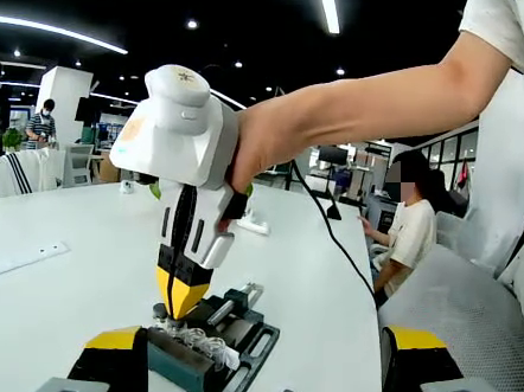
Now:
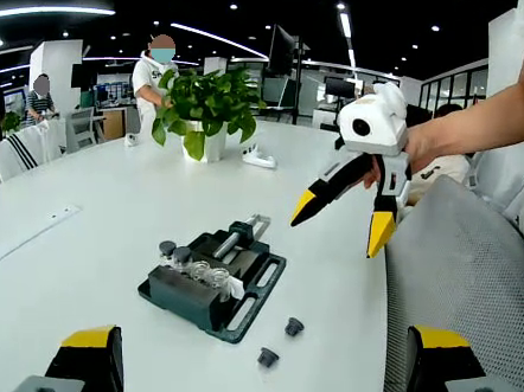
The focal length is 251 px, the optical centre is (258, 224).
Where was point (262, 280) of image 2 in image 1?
[255, 350]
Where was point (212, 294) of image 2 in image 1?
[207, 363]
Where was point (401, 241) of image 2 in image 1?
[394, 309]
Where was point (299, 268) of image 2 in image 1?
[292, 339]
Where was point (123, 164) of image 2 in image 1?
[117, 210]
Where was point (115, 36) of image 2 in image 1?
[124, 76]
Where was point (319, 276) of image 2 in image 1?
[313, 348]
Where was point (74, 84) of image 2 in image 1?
[78, 117]
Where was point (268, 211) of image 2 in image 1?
[262, 279]
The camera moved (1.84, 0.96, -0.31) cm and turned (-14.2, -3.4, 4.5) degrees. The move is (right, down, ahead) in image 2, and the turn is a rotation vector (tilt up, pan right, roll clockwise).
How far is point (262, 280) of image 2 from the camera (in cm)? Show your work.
Match in image 1: (255, 350)
Lens distortion: too large to triangulate
Depth ≈ 31.1 cm
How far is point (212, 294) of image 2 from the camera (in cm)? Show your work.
Match in image 1: (207, 363)
Lens distortion: too large to triangulate
Depth ≈ 22.9 cm
